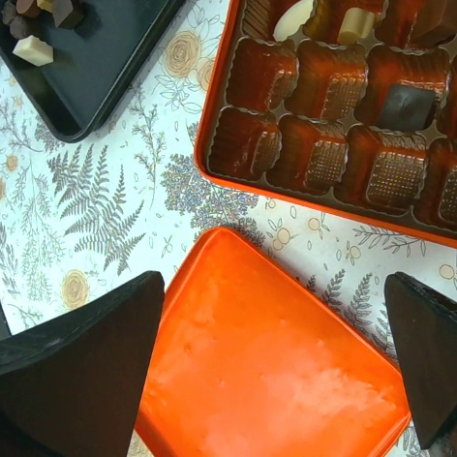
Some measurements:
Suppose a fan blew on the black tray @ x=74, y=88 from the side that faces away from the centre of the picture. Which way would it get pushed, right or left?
right

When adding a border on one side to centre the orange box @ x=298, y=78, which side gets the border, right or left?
right

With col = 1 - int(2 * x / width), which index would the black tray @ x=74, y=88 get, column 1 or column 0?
column 1

